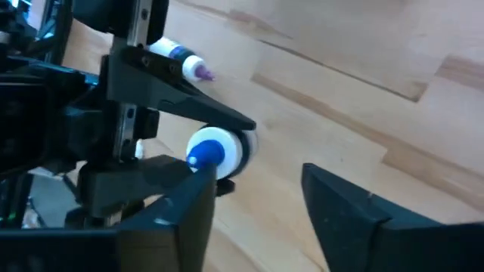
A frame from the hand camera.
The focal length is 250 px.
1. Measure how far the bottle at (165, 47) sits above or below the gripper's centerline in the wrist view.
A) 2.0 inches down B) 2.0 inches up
B) 2.0 inches up
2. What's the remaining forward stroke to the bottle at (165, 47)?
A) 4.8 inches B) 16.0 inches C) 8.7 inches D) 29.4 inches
C) 8.7 inches
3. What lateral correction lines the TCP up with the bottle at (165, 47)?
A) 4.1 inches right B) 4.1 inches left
B) 4.1 inches left
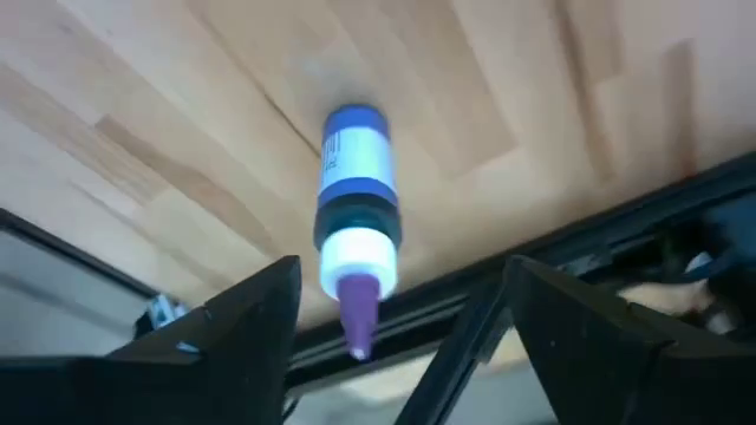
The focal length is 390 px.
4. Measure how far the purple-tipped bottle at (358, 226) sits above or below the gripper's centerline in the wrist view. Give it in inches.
0.2 inches up.
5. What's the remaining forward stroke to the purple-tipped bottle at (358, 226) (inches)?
0.9 inches.
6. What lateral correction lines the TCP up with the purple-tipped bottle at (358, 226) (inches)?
0.7 inches left.
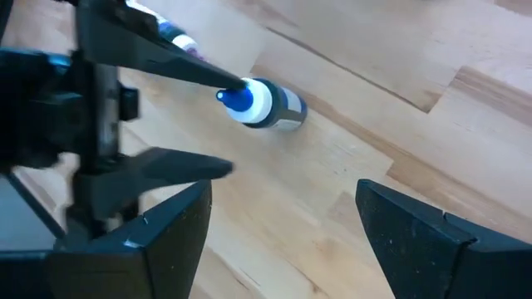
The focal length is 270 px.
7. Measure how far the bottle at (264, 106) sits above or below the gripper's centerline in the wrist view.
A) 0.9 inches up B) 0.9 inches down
A) 0.9 inches up
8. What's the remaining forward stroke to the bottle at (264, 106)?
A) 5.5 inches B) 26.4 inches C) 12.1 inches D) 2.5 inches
D) 2.5 inches
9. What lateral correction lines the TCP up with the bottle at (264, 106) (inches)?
0.4 inches left.
